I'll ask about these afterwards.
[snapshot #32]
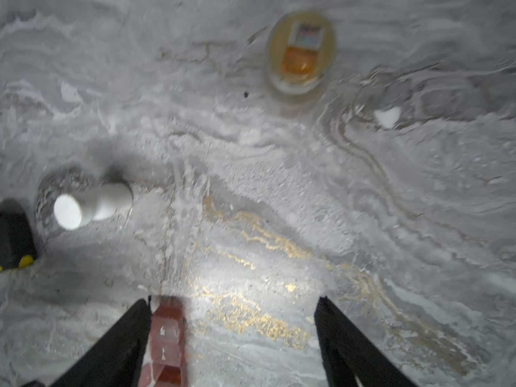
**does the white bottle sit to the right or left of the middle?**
left

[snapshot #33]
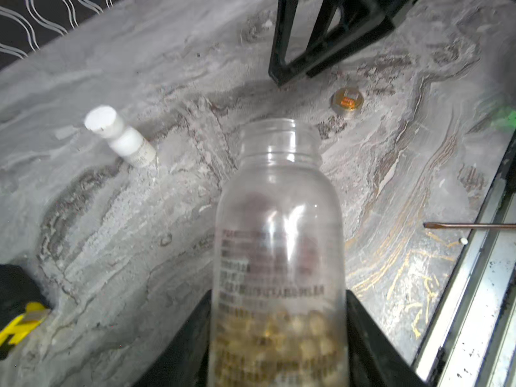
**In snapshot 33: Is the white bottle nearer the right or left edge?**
left

